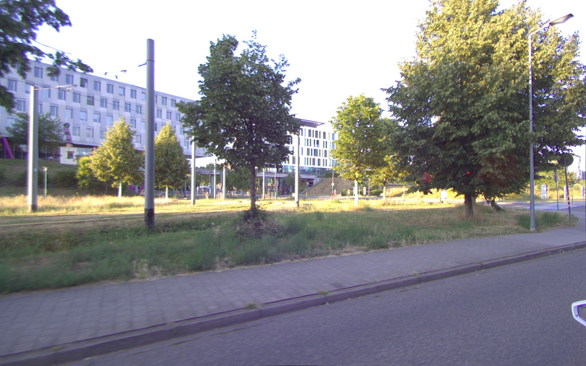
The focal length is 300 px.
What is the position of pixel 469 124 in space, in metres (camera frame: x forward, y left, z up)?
(12.81, -7.41, 2.48)

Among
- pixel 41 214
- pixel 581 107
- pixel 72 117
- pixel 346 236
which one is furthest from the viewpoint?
pixel 72 117

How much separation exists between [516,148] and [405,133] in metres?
4.25

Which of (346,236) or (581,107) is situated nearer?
(346,236)

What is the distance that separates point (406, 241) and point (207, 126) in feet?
21.3

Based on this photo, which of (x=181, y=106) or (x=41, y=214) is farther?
(x=41, y=214)

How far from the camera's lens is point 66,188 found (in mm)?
46797

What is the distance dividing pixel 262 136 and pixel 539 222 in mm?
11805

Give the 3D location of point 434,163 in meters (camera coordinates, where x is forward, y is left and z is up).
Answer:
(14.53, -6.74, 1.04)

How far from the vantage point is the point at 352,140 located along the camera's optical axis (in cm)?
2324

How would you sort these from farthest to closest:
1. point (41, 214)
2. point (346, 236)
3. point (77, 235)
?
point (41, 214), point (77, 235), point (346, 236)

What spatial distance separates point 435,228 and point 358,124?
1189 centimetres

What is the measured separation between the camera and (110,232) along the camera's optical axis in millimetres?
9328

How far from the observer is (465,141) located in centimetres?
1253

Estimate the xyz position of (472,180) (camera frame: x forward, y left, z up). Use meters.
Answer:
(12.40, -7.32, 0.20)

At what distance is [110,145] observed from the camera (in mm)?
33636

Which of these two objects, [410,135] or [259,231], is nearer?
[259,231]

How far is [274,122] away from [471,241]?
6521mm

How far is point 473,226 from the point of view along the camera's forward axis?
36.3ft

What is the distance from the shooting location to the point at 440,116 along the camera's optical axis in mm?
14337

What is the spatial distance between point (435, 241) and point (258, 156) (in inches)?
233

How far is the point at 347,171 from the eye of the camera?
24.2m

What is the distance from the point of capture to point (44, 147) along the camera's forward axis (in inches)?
2702
